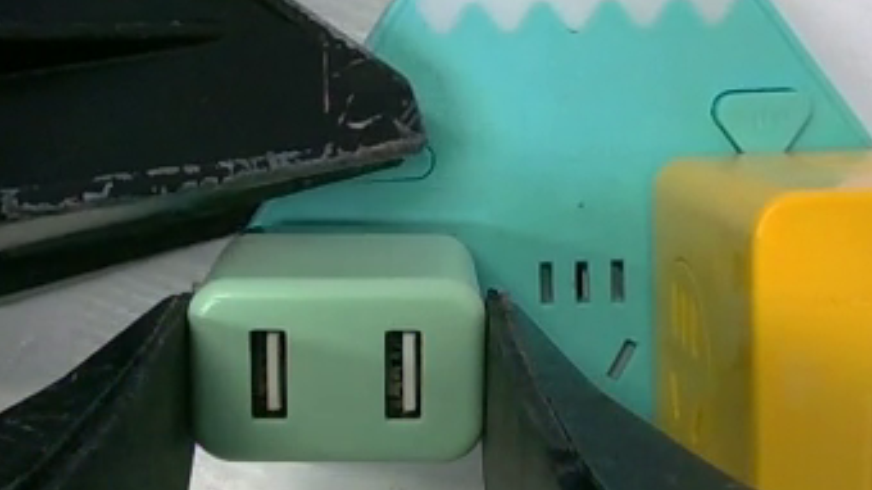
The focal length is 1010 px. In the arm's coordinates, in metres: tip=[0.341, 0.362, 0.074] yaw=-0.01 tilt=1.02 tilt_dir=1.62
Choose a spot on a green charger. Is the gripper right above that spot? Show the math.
Green charger: pixel (334, 375)
Going straight down, the gripper lands at: (338, 327)
Gap right in the image ~ 0.001 m
Gap up in the image ~ -0.007 m
Image right, in the arm's axes = (cos(yaw), sin(yaw)) = (cos(-0.01), sin(-0.01)) = (1.000, -0.010)
Image up, in the arm's axes = (-sin(yaw), cos(yaw)) = (0.010, 1.000)
Move = gap right * image right + gap up * image up = 0.001 * (1.000, -0.010) + (-0.007) * (0.010, 1.000) = (0.001, -0.007) m
Target = tip + move = (0.341, 0.362) + (0.001, -0.007) = (0.342, 0.355) m
Length of the move = sqrt(0.001**2 + (-0.007)**2) = 0.007 m
Lined up (within 0.02 m)? 0.007 < 0.02, so yes
